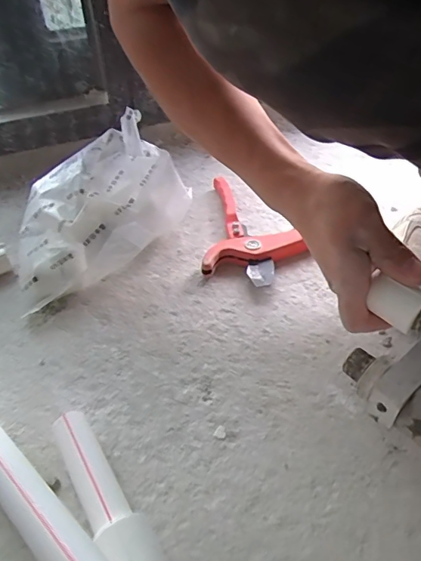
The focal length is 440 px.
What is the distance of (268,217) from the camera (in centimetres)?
54.0

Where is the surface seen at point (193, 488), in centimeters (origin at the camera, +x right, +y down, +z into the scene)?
(-1.2, 14.4, 31.1)

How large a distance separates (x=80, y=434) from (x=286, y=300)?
0.744 ft

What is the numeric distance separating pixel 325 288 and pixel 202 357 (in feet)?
0.488

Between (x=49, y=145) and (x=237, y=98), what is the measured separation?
34.2 centimetres

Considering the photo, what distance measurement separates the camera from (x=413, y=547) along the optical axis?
28.4 cm

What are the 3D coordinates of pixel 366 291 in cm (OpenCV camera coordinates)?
(11.9, 0.8, 33.8)

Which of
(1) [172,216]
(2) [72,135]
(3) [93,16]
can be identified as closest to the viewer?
(1) [172,216]

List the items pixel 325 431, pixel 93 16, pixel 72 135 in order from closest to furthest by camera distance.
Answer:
pixel 325 431 < pixel 93 16 < pixel 72 135

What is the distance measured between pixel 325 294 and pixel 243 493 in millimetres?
210

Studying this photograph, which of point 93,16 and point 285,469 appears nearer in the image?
point 285,469

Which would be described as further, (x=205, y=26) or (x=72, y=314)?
(x=72, y=314)

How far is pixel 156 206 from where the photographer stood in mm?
444

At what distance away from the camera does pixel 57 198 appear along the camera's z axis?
1.426ft

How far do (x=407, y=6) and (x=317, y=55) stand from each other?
39 millimetres

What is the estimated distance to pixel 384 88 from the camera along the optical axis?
218 millimetres

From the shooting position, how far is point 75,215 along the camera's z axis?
41.7 centimetres

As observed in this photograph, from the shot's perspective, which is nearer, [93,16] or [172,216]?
[172,216]

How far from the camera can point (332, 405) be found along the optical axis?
35.5 cm

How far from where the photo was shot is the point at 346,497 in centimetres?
30.6

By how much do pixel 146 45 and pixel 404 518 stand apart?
40.8cm

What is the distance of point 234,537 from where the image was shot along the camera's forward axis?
11.39 inches

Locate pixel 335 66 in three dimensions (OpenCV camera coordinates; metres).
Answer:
(0.058, -0.100, 0.202)
